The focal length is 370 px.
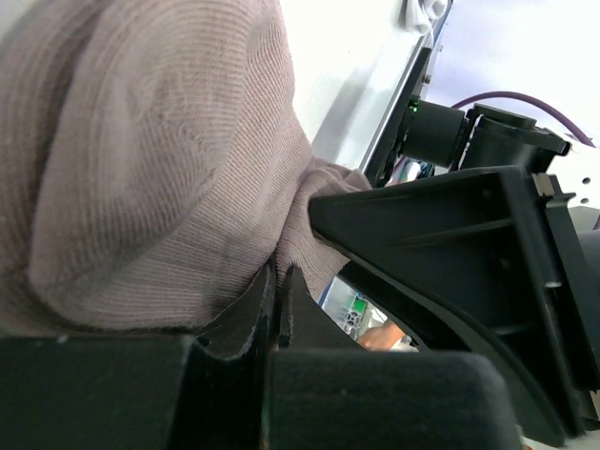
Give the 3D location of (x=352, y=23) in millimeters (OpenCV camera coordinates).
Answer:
(25, -96, 177)

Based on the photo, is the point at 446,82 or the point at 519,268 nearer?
the point at 519,268

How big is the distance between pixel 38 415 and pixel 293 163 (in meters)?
0.128

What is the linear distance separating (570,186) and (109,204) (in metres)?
0.407

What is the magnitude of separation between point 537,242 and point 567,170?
27.1cm

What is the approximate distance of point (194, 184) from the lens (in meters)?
0.089

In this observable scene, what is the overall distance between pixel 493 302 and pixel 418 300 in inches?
1.09

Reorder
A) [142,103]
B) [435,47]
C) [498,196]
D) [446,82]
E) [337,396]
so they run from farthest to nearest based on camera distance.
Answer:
[446,82], [435,47], [498,196], [142,103], [337,396]

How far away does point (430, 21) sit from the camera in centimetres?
29.8

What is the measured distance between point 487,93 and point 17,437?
752 mm

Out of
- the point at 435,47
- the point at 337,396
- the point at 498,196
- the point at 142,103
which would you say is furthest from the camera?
the point at 435,47

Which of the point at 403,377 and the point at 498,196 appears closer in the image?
the point at 403,377

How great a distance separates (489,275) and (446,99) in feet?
2.180

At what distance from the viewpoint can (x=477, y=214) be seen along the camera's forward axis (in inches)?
5.98

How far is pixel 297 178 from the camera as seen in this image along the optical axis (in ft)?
0.519

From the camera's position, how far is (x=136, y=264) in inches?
3.47

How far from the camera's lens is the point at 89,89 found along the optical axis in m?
0.060

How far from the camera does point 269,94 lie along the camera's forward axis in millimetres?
112

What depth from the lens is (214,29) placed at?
0.080 m

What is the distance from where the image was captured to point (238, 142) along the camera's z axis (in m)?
0.109

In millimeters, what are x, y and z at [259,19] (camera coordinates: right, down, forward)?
(-10, -52, 94)

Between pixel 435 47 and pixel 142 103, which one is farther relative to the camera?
pixel 435 47

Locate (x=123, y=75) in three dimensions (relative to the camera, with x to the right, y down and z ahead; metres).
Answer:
(-0.031, -0.026, 0.064)
